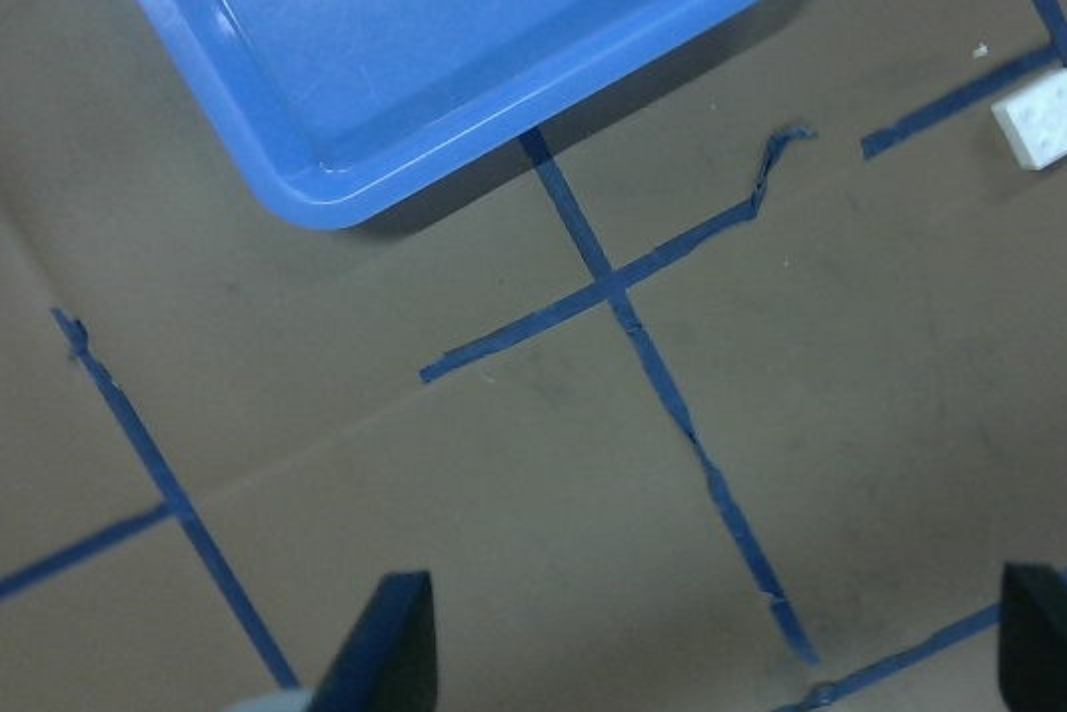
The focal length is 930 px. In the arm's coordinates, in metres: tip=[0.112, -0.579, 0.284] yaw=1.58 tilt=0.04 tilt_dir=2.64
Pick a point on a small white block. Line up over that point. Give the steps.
Small white block: pixel (1046, 119)
Spot straight below the gripper: (659, 329)
Gap right in the picture ≈ 0.172 m
Gap up in the picture ≈ 0.094 m
Picture right, in the arm's axes = (cos(yaw), sin(yaw)) = (cos(1.58), sin(1.58)) = (-0.009, 1.000)
Picture up, in the arm's axes = (-sin(yaw), cos(yaw)) = (-1.000, -0.009)
Move = gap right × picture right + gap up × picture up = 0.172 × (-0.009, 1.000) + 0.094 × (-1.000, -0.009) = (-0.096, 0.171) m
Target = tip + move = (0.112, -0.579) + (-0.096, 0.171) = (0.016, -0.408) m
Length of the move = √((-0.096)² + 0.171²) = 0.196 m
Lined up already (within 0.02 m)? 0.196 ≥ 0.02, so no
